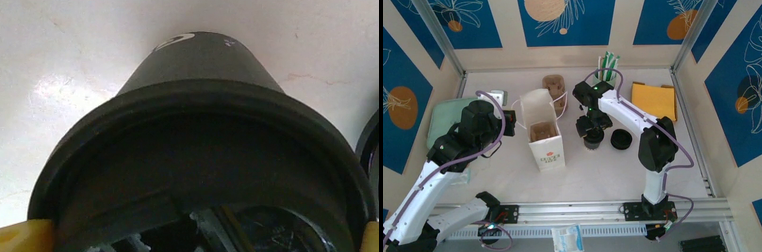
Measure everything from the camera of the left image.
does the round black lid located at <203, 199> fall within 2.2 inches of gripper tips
Yes.

